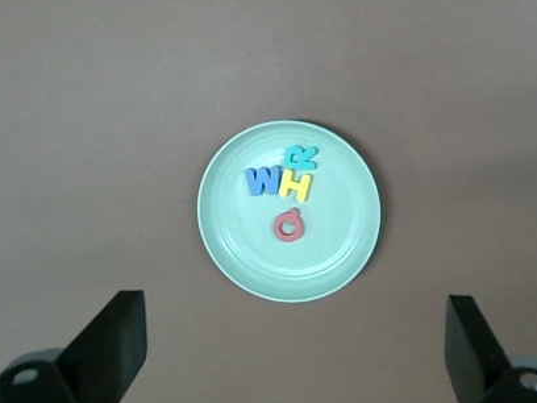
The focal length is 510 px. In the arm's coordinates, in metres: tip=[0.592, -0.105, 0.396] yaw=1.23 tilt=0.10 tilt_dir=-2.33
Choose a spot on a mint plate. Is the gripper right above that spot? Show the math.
Mint plate: at (234, 242)
Spot straight below the gripper: (354, 168)
Gap right in the image ≈ -0.138 m
Gap up in the image ≈ -0.086 m
Image right, in the arm's axes = (cos(yaw), sin(yaw)) = (cos(1.23), sin(1.23)) = (0.334, 0.942)
Image up, in the arm's axes = (-sin(yaw), cos(yaw)) = (-0.942, 0.334)
Move = gap right × image right + gap up × image up = -0.138 × (0.334, 0.942) + (-0.086) × (-0.942, 0.334) = (0.035, -0.159) m
Goal = tip + move = (0.592, -0.105) + (0.035, -0.159) = (0.627, -0.264) m
Distance to move = √(0.035² + (-0.159)²) = 0.163 m
Lined up (within 0.02 m)? 0.163 ≥ 0.02, so no
